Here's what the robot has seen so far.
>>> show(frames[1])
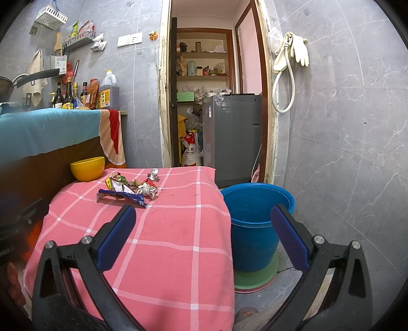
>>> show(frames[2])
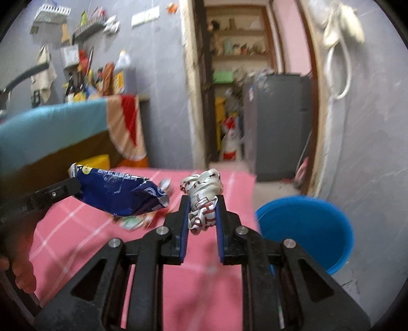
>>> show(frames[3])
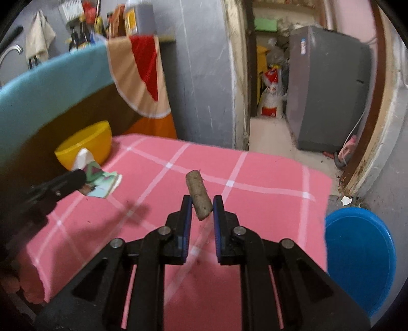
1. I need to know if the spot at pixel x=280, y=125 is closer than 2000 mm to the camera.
yes
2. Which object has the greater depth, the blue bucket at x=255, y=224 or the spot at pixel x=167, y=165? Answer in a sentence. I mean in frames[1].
Of the blue bucket at x=255, y=224 and the spot at pixel x=167, y=165, the one with the larger depth is the spot at pixel x=167, y=165.
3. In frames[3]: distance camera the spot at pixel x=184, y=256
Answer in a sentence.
The distance between the lens and the spot at pixel x=184, y=256 is 65 mm.
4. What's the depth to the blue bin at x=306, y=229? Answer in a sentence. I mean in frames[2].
The blue bin at x=306, y=229 appears at a camera distance of 361 mm.
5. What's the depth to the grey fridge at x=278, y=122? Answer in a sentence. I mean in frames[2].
In camera coordinates, the grey fridge at x=278, y=122 has a depth of 994 mm.
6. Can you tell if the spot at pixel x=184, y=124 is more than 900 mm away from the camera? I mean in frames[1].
yes
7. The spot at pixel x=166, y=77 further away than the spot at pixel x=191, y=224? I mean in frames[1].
yes
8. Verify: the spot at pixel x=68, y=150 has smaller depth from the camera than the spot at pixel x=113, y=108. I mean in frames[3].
yes
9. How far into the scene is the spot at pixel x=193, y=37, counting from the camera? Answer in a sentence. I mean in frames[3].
The spot at pixel x=193, y=37 sits 432 mm from the camera.
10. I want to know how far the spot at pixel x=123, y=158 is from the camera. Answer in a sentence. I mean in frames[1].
The camera is separated from the spot at pixel x=123, y=158 by 742 mm.
